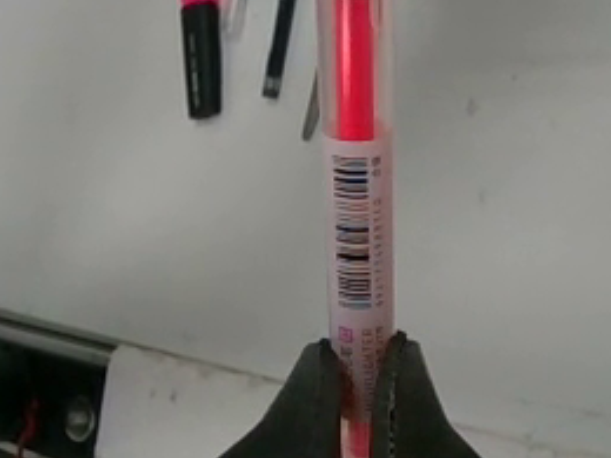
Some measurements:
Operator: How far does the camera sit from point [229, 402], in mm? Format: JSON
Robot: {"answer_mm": 555}
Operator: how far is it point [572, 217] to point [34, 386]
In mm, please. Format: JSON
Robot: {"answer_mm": 419}
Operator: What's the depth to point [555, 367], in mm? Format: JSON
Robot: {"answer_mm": 424}
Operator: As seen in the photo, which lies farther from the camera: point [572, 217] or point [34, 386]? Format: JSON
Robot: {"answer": "point [34, 386]"}
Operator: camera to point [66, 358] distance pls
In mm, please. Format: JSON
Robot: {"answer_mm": 658}
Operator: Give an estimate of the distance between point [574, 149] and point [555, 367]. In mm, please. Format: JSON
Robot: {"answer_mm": 103}
